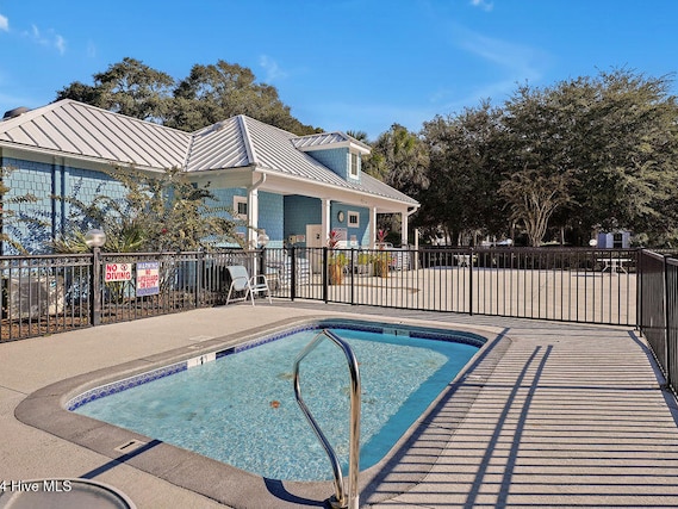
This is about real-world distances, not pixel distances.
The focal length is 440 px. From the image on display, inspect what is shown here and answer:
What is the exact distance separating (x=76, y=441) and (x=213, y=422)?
1.22 metres

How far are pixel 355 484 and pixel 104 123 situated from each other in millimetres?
11986

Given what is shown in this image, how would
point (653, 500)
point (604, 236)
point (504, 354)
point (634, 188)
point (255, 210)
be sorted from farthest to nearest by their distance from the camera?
point (604, 236) → point (634, 188) → point (255, 210) → point (504, 354) → point (653, 500)

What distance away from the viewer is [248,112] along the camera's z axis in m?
29.5

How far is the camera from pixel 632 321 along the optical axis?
24.9ft

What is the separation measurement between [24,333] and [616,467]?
23.1 feet

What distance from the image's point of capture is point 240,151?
40.0 ft

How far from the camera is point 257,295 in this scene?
10185mm

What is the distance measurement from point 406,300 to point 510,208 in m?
18.2

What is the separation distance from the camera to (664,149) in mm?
22774

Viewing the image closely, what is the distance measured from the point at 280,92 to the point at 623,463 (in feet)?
127

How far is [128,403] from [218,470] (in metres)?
2.13

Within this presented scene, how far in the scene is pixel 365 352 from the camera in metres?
6.40

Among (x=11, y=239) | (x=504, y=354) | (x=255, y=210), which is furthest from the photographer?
(x=255, y=210)

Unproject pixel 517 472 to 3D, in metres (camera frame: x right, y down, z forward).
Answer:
(1.00, 1.22, 2.46)

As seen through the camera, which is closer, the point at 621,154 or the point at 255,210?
the point at 255,210

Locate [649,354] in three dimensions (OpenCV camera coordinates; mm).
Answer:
(3584, 1153, 5046)

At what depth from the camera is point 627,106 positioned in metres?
21.9

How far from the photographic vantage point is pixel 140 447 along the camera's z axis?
9.17 feet

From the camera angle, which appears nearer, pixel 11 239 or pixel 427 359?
pixel 427 359

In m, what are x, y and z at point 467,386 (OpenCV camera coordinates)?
(1.18, 1.21, 4.01)

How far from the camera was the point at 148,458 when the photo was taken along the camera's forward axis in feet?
8.65
